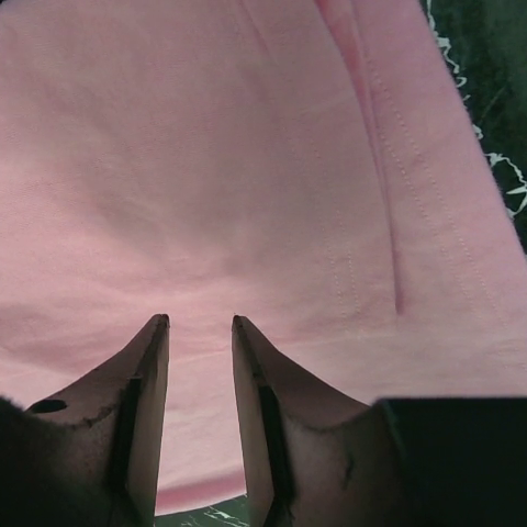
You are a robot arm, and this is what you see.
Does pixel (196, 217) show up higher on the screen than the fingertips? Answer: Yes.
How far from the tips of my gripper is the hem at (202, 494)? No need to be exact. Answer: 232mm.
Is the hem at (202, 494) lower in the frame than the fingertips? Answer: Yes.
